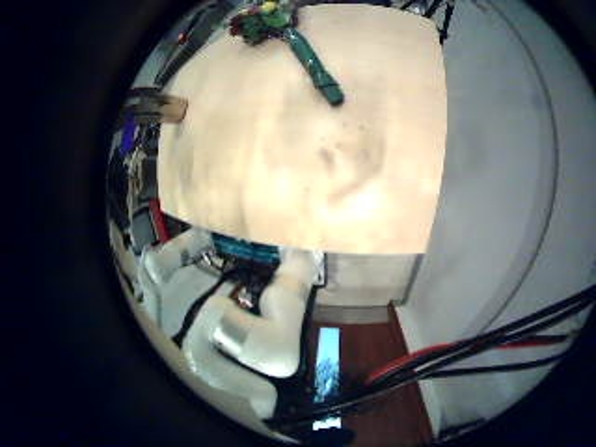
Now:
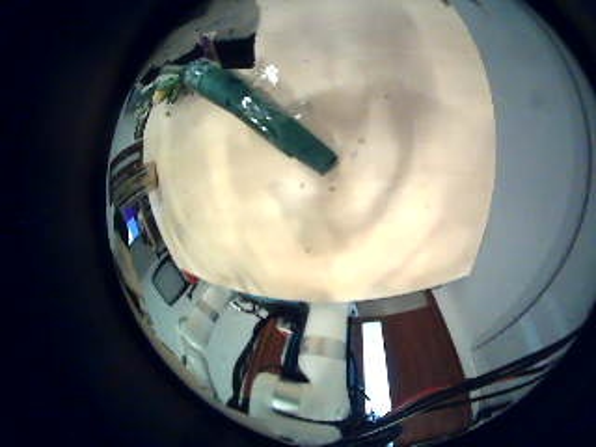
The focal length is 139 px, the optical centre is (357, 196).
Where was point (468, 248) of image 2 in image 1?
[420, 222]
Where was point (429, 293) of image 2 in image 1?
[392, 308]
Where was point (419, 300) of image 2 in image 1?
[380, 316]
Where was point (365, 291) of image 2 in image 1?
[337, 240]
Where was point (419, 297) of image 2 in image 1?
[380, 312]
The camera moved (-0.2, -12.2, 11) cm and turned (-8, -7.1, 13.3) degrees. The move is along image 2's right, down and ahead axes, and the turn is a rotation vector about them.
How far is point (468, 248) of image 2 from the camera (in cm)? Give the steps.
In image 1: (420, 222)
Lens distortion: too large to triangulate
Estimated depth ≈ 21.4 cm
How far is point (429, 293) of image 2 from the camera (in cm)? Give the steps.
In image 1: (392, 308)
Lens distortion: too large to triangulate
Estimated depth ≈ 130.8 cm
